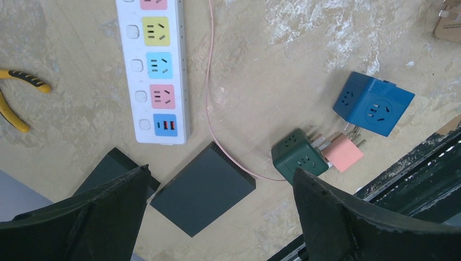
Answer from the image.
If you slide a sheet of paper down over the printed photo from its top edge, which of the white power strip or the blue cube plug gets hidden first?
the white power strip
Sweeping the blue cube plug closer to the white power strip: fingers go on which side of the blue cube plug, right or left, in the camera view?
right
Is the white power strip the wrong answer to 'which is more to the left in this image, the white power strip or the blue cube plug?'
no
A scan reads the image's pixels row by row starting from the bottom. Which does it reach first, the white power strip or the blue cube plug?
the blue cube plug
